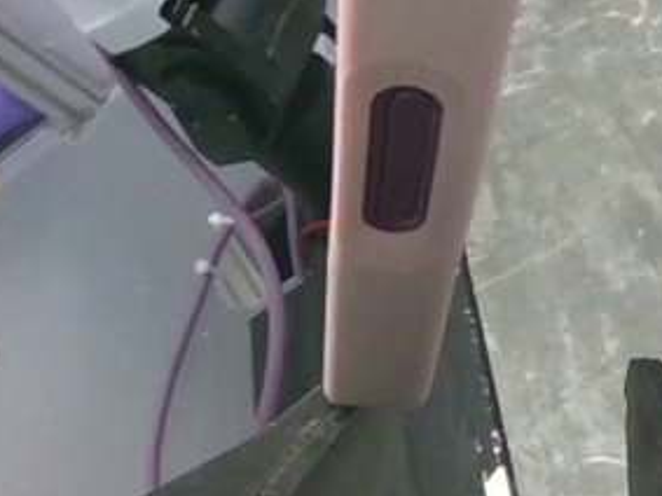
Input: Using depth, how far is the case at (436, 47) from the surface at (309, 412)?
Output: About 6.2 centimeters apart.
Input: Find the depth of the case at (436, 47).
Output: Its depth is about 6.9 centimeters.
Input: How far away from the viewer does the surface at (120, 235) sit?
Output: I'd say 69.9 centimeters.
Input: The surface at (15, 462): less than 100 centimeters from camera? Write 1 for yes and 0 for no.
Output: 1
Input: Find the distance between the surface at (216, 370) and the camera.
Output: Somewhere near 55.0 centimeters.
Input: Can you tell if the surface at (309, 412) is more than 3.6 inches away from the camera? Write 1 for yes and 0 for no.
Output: 1
